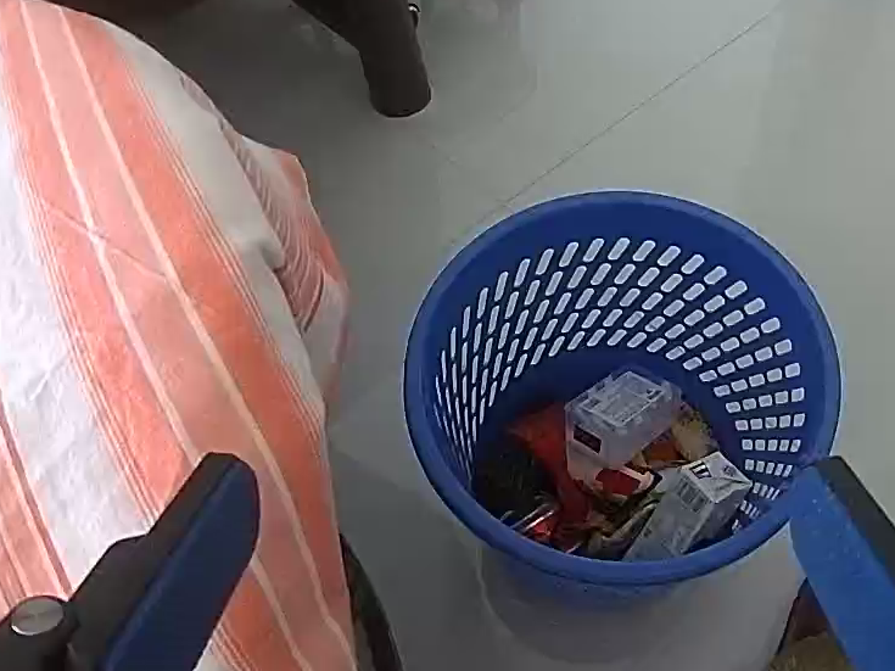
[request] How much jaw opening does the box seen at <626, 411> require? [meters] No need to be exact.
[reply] 0.06 m
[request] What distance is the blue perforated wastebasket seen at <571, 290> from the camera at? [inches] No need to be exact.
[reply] 21 in
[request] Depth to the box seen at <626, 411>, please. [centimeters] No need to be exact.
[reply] 54 cm
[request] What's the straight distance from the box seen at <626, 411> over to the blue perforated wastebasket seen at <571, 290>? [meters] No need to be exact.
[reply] 0.10 m
